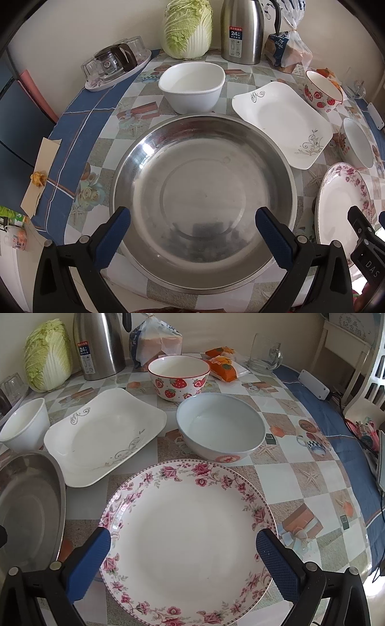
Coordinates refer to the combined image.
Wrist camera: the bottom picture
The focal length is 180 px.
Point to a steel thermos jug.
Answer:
(99, 330)

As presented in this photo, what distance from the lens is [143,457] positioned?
9.05 inches

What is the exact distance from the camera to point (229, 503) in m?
0.19

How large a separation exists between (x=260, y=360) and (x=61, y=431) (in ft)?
1.83

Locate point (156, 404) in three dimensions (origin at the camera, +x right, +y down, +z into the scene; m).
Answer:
(-0.064, -0.118, 0.298)

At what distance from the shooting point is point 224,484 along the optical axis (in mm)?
198

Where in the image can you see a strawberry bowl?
[179,377]

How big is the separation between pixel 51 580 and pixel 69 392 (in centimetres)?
44.9

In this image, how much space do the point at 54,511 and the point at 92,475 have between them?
0.08m

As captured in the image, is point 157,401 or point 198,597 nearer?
point 198,597

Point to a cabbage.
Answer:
(46, 354)

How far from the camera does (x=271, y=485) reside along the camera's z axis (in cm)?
22.1

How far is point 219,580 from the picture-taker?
0.483 feet

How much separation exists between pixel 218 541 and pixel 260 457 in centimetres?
14.0

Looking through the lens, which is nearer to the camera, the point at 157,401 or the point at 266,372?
the point at 157,401

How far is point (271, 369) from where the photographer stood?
0.41 m

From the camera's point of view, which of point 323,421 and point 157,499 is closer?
point 157,499

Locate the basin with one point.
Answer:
[19,501]

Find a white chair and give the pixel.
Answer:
(367, 405)

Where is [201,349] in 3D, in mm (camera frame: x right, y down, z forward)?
(35, -394, 480)

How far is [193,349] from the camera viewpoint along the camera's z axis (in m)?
0.48

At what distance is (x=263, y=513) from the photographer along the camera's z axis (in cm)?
17.2

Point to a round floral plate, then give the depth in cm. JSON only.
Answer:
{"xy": [187, 533], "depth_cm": 17.4}
